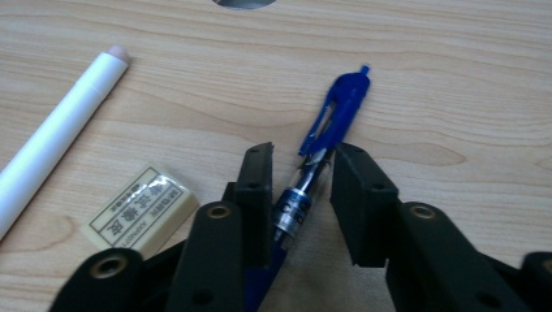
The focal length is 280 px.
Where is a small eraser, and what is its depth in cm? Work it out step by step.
Location: (142, 216)
Opposite edges: (119, 194), (165, 241)
Span in pixels = √((165 - 119)² + (241 - 194)²) = 66 px
True span ≈ 2.3 cm
Depth = focal length · true span / span in pixels = 280 · 2.3 / 66 = 9.8 cm
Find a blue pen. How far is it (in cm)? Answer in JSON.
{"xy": [348, 91], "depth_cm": 11.8}
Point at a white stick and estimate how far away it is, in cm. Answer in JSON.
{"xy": [25, 172], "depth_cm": 10.7}
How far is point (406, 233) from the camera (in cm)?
6.2
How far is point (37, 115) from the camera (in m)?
0.133
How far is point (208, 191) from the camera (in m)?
0.112
